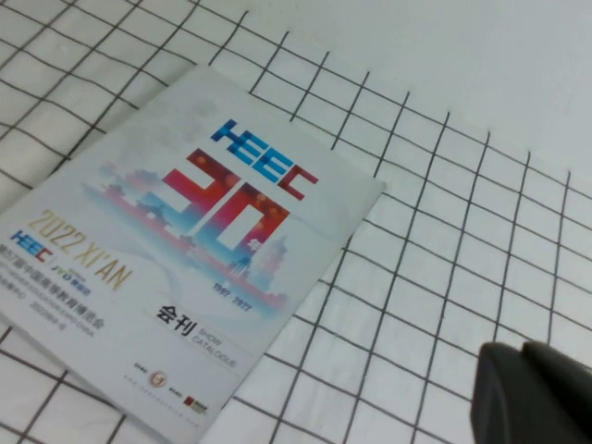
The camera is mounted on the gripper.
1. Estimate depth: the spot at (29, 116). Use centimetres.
46
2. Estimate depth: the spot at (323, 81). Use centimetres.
57
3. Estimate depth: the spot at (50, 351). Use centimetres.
37
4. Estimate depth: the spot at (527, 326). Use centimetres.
49
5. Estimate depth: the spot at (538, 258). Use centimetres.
53
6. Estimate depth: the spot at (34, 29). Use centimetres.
51
